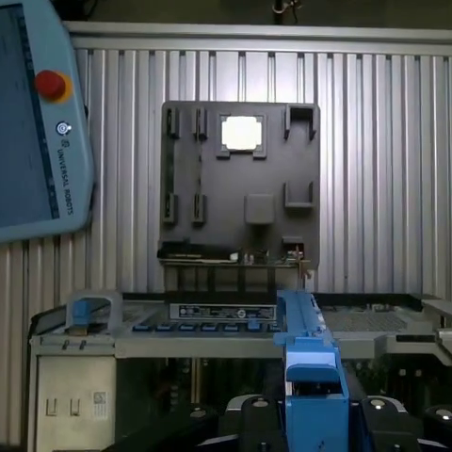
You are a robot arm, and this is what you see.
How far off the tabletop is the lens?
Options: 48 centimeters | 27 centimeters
48 centimeters
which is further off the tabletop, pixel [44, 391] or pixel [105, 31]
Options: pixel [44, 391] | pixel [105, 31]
pixel [44, 391]
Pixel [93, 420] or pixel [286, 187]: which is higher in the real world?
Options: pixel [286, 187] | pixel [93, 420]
pixel [93, 420]
